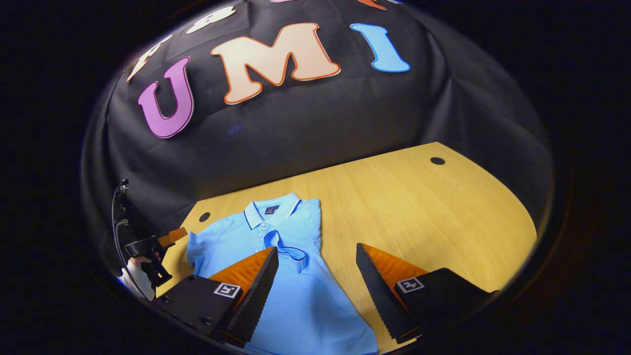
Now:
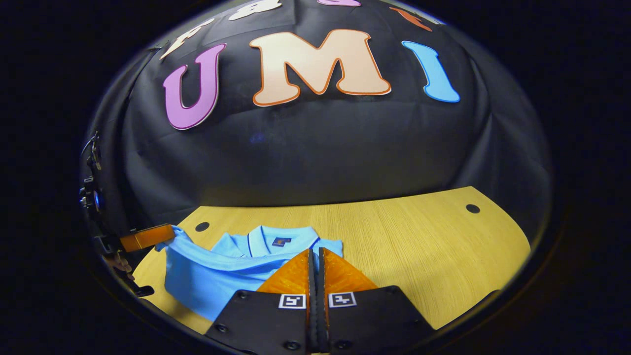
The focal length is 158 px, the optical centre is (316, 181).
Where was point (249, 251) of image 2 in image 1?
[247, 223]
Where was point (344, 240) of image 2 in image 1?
[321, 199]
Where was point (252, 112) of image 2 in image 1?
[226, 110]
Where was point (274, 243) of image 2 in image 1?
[266, 212]
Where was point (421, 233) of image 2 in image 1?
[387, 185]
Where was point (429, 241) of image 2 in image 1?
[394, 191]
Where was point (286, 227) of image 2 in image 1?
[273, 198]
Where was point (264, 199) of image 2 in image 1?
[251, 180]
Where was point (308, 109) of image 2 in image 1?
[271, 99]
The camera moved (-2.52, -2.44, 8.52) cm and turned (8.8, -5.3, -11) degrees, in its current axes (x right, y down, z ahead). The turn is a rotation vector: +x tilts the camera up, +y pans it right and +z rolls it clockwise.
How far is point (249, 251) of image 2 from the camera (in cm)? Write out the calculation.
In image 1: (247, 223)
Lens distortion: too large to triangulate
Depth by eye ~ 30.2 cm
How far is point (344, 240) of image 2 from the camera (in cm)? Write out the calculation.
In image 1: (321, 199)
Lens distortion: too large to triangulate
Depth by eye ~ 31.7 cm
